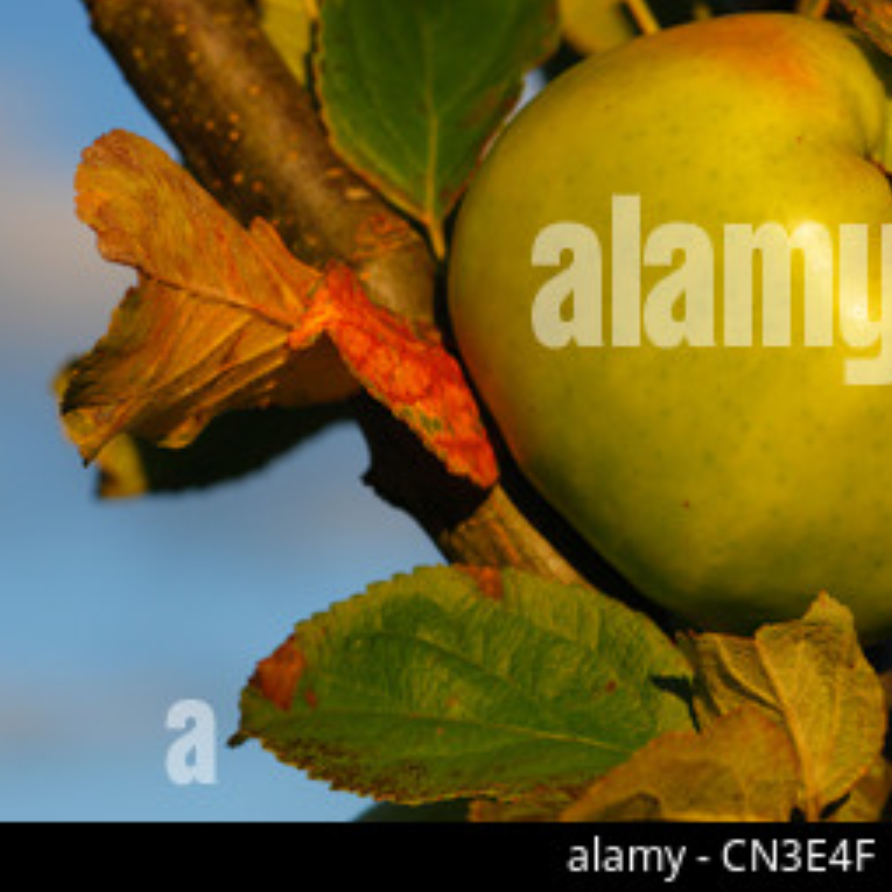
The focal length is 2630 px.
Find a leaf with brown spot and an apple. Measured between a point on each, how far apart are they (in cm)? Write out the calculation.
Leaf with brown spot: pixel (466, 687), depth ≈ 31.4 cm
Apple: pixel (764, 323), depth ≈ 31.5 cm
Gap in the image plane ≈ 5.6 cm
Depth gap = 31.5 - 31.4 = 0.1 cm
Total distance = sqrt(gap in the image plane^2 + depth gap^2) = sqrt(5.6^2 + 0.1^2) = 5.6 cm
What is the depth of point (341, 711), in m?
0.31
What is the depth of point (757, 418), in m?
0.32
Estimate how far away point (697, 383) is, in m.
0.32
